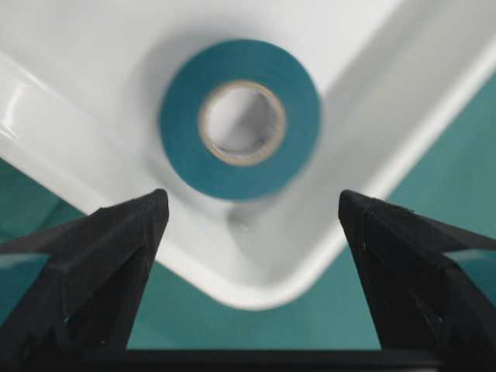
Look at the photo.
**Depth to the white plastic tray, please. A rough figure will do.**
Depth: 22 cm.

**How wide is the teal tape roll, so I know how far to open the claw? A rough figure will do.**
It measures about 7 cm.

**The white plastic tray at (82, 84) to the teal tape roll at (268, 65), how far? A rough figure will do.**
Looks like 8 cm.

